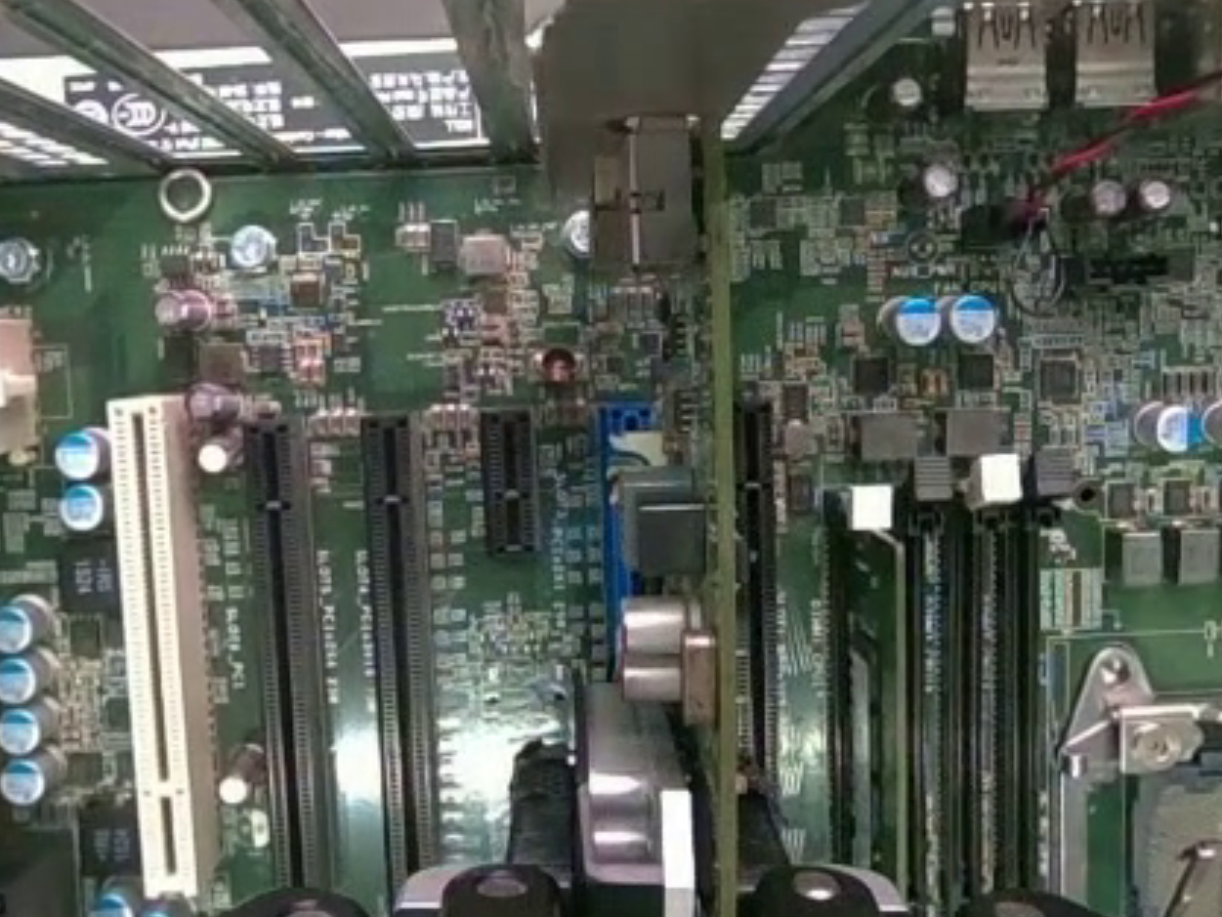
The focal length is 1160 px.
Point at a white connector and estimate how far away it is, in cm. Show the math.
Location: (156, 514)
Endpoints: (147, 396), (183, 896)
Apparent size = √((183 - 147)² + (896 - 396)²) = 501 px
Physical size ≈ 8.6 cm
Distance from the camera = focal length · physical size / apparent size = 1160 · 8.6 / 501 = 19.9 cm
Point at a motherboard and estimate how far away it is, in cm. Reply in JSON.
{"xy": [1115, 514], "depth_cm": 20.7}
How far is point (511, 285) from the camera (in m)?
0.20
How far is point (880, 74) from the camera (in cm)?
19.5
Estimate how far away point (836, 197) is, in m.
0.20
